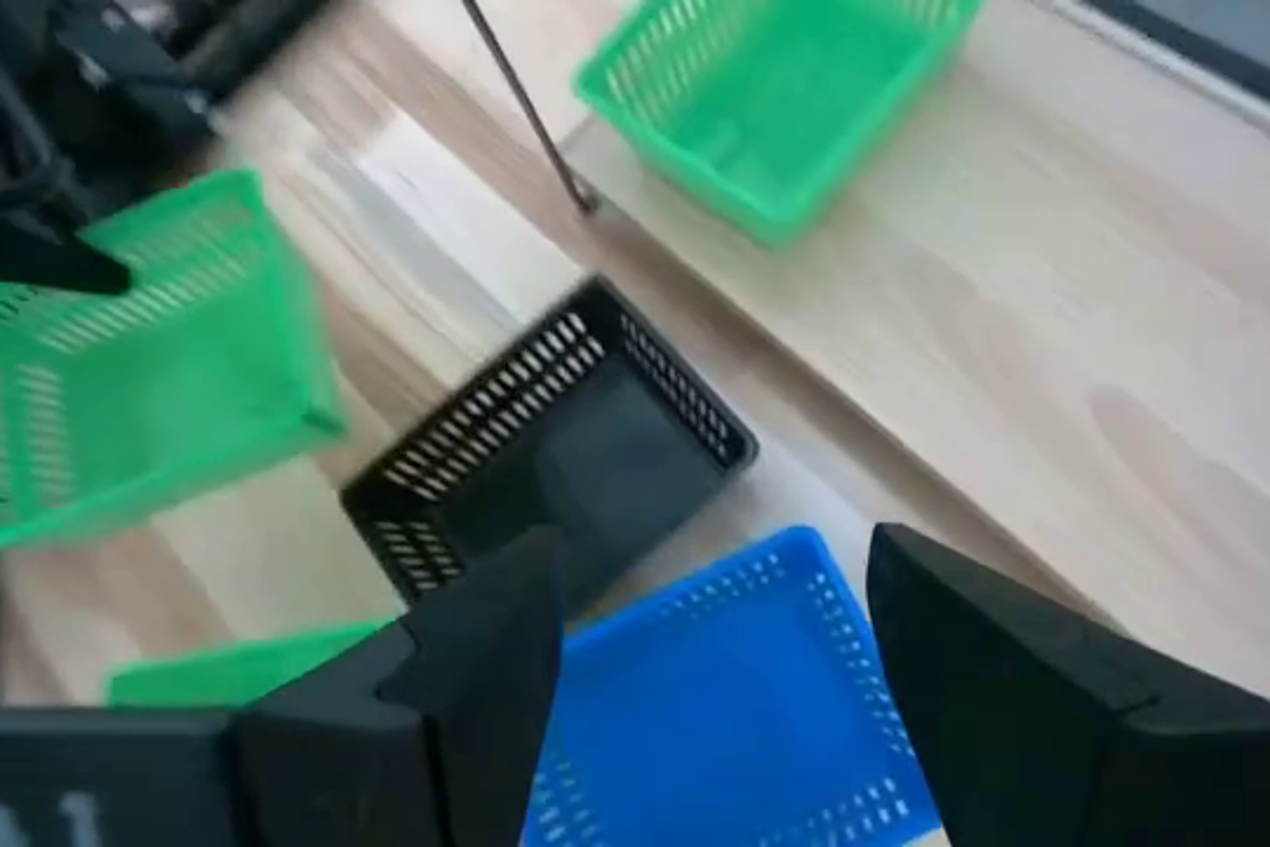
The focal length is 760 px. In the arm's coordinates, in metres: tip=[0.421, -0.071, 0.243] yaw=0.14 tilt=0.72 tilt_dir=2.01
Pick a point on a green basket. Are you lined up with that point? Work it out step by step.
Green basket: pixel (109, 401)
Going straight down, the gripper lands at: (809, 637)
Offset right in the image ≈ -0.297 m
Offset up in the image ≈ 0.099 m
Image right, in the arm's axes = (cos(yaw), sin(yaw)) = (cos(0.14), sin(0.14)) = (0.990, 0.140)
Image up, in the arm's axes = (-sin(yaw), cos(yaw)) = (-0.140, 0.990)
Move = offset right × image right + offset up × image up = -0.297 × (0.990, 0.140) + 0.099 × (-0.140, 0.990) = (-0.308, 0.056) m
Target = tip + move = (0.421, -0.071) + (-0.308, 0.056) = (0.113, -0.015) m
Distance to move = √((-0.308)² + 0.056²) = 0.313 m
Lined up (within 0.02 m)? 0.313 ≥ 0.02, so no
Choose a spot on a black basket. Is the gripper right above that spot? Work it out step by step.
Black basket: pixel (584, 443)
Going straight down, the gripper lands at: (809, 637)
Offset right in the image ≈ -0.103 m
Offset up in the image ≈ 0.093 m
Image right, in the arm's axes = (cos(yaw), sin(yaw)) = (cos(0.14), sin(0.14)) = (0.990, 0.140)
Image up, in the arm's axes = (-sin(yaw), cos(yaw)) = (-0.140, 0.990)
Move = offset right × image right + offset up × image up = -0.103 × (0.990, 0.140) + 0.093 × (-0.140, 0.990) = (-0.115, 0.078) m
Target = tip + move = (0.421, -0.071) + (-0.115, 0.078) = (0.306, 0.007) m
Distance to move = √((-0.115)² + 0.078²) = 0.139 m
Lined up (within 0.02 m)? 0.139 ≥ 0.02, so no
